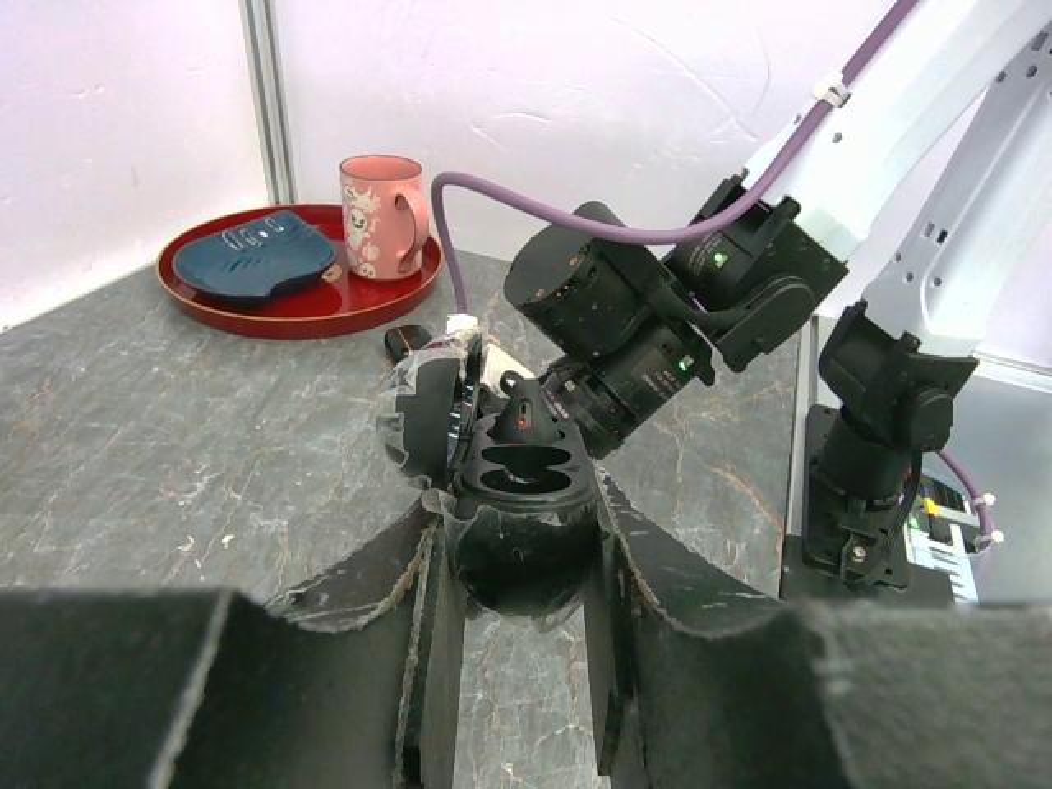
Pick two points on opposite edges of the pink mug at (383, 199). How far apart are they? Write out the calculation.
Physical size: about 14.2 cm
Edge pixels: (380, 154), (391, 280)
Size in the image = sqrt((391 - 380)^2 + (280 - 154)^2) = 126 px
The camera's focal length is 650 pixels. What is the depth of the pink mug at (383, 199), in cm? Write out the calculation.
Depth = focal length * physical size / size in the image = 650 * 14.2 / 126 = 73.3 cm
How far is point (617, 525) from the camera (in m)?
0.108
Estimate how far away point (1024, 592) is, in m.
0.446
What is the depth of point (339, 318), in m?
0.620
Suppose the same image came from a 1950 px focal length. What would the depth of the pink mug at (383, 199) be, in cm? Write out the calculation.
Depth = focal length * physical size / size in the image = 1950 * 14.2 / 126 = 219.8 cm
